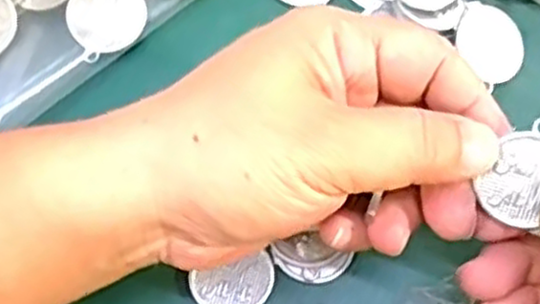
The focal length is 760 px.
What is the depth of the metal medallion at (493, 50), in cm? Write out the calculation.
Endpoints: (464, 9), (517, 73)
Physical size: about 3.1 cm
Size in the image = sqrt((517 - 464)^2 + (73 - 9)^2) = 83 px
Depth = focal length * physical size / size in the image = 760 * 3.1 / 83 = 28.4 cm
